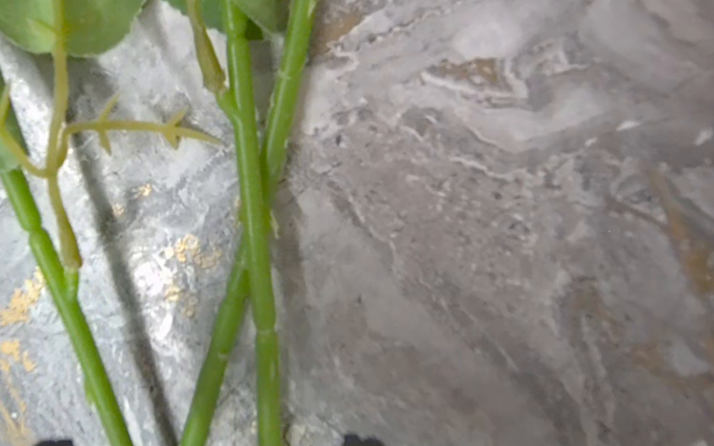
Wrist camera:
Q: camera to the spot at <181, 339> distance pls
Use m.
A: Close to 0.128 m.
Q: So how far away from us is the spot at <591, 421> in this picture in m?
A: Estimated at 0.134 m.
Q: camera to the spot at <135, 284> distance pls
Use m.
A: Depth: 0.126 m.
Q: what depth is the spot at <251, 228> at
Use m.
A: It's 0.116 m away.
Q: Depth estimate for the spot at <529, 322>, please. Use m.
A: Estimated at 0.130 m.
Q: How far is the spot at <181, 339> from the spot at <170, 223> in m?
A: Estimated: 0.025 m.
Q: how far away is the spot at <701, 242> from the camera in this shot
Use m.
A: Maybe 0.127 m.
